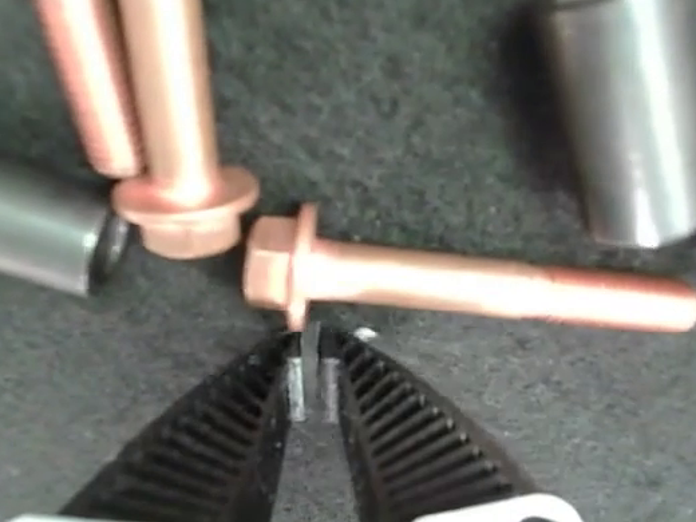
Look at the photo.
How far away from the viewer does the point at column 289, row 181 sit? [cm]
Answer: 13.0 cm
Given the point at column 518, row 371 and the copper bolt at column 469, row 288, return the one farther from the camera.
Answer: The point at column 518, row 371
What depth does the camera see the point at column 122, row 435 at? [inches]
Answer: 6.5 in
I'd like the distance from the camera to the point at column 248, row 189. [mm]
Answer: 119 mm
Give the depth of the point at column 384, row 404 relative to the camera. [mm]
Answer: 108 mm
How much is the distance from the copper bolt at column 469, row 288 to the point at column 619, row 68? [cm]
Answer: 5.1 cm
